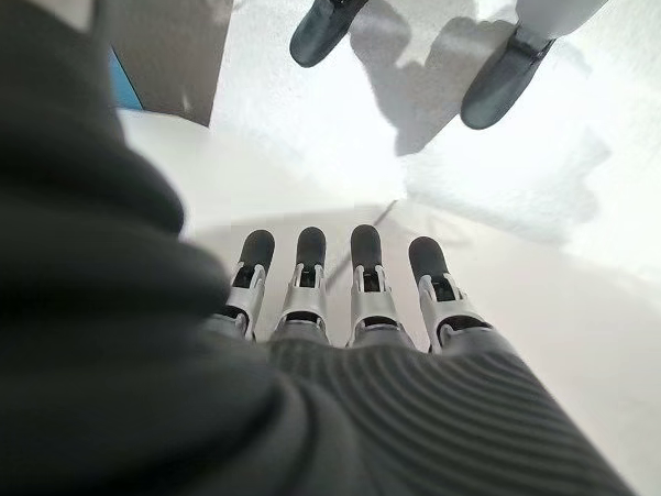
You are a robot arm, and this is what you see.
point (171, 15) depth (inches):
21.3
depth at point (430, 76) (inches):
18.2
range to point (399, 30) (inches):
18.2
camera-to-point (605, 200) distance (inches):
17.8
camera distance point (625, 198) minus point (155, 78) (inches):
-5.1
